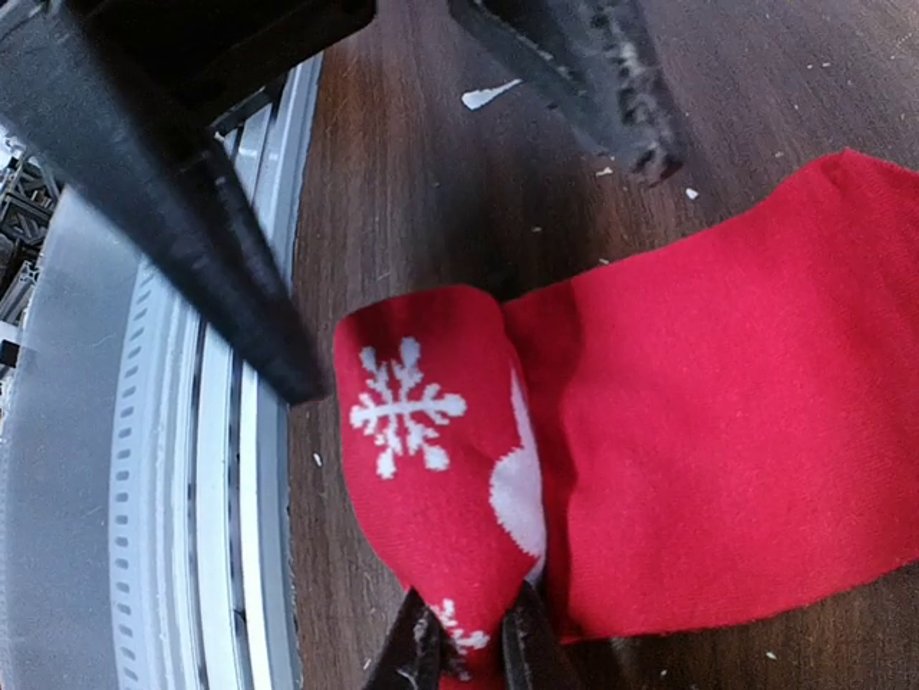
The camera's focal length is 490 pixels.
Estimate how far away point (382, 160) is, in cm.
16.4
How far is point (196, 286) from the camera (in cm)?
5.5
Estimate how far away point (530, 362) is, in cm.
10.1
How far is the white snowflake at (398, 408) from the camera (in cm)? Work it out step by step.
Actual size ≈ 2.1 cm
Endpoints: (351, 416), (463, 398)
Apparent size = √((463 − 351)² + (416 − 398)²) = 113 px
Depth = focal length × actual size ÷ apparent size = 490 × 2.1 ÷ 113 = 9.1 cm
